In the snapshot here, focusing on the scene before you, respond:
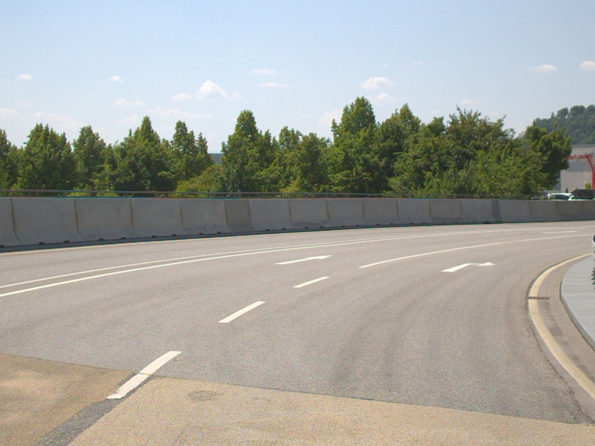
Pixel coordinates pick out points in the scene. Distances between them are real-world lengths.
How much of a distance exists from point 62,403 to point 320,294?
11086 mm

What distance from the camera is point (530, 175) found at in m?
79.4

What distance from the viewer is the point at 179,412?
9.62 m

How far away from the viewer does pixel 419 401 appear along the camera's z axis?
10488 mm

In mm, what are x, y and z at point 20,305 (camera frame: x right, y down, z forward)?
(-3602, 1070, 17428)

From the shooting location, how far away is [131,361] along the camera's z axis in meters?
12.2

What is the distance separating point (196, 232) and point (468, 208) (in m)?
26.3

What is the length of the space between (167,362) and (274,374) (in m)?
1.16

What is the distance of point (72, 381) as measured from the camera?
11032 mm

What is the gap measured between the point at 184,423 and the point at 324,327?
6.79m

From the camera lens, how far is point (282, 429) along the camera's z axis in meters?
8.98

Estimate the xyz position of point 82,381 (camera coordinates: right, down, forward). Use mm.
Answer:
(-1766, 1294, 10986)

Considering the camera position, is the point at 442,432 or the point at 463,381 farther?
the point at 463,381

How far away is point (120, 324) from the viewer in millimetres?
15640

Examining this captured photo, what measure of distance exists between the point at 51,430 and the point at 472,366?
5.10 meters

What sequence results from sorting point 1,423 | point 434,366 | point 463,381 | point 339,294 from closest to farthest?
1. point 1,423
2. point 463,381
3. point 434,366
4. point 339,294

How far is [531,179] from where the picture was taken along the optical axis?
79015 mm

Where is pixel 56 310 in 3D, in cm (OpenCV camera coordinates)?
(-304, 110, 1692)

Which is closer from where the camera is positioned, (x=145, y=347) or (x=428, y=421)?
(x=428, y=421)

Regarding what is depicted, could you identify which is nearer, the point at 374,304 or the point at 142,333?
the point at 142,333

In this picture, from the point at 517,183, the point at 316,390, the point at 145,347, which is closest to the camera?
the point at 316,390

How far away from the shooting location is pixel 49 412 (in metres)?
9.49

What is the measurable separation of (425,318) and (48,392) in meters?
7.98
